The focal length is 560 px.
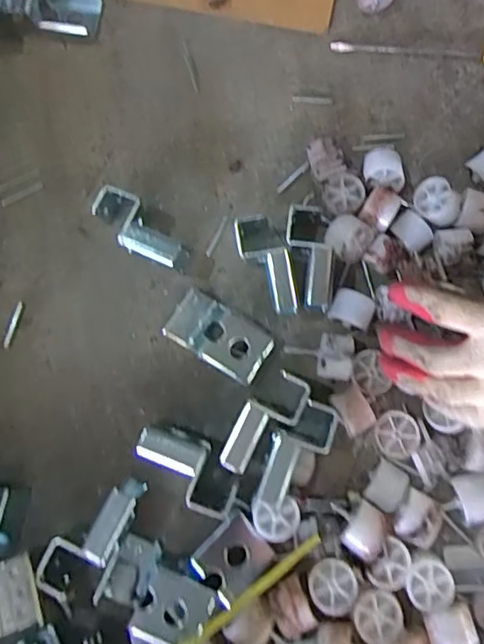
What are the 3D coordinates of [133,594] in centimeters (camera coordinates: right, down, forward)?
(-8.0, 20.1, 46.7)

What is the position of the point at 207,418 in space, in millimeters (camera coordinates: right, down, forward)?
(-27, 76, 478)

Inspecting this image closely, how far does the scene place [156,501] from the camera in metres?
0.475

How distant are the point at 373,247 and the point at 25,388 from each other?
309mm

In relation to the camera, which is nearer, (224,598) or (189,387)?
(224,598)

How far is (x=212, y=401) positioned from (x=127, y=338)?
0.089 m

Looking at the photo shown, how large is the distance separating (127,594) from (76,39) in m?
0.472

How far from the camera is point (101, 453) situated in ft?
1.575

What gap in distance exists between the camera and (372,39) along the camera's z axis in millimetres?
489

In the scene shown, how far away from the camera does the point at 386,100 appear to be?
1.602 feet

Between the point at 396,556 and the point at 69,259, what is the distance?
0.354m

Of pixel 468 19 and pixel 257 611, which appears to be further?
pixel 468 19

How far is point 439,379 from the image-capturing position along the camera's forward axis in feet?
1.261

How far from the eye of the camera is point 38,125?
50.8 cm

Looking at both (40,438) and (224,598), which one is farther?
(40,438)

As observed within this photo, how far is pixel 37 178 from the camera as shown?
1.643 ft

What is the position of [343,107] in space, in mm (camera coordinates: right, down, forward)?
(93, -197, 489)

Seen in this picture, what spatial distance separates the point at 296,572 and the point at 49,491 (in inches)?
7.90

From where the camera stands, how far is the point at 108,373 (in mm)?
489

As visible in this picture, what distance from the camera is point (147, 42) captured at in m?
0.505

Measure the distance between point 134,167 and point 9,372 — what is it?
0.662ft
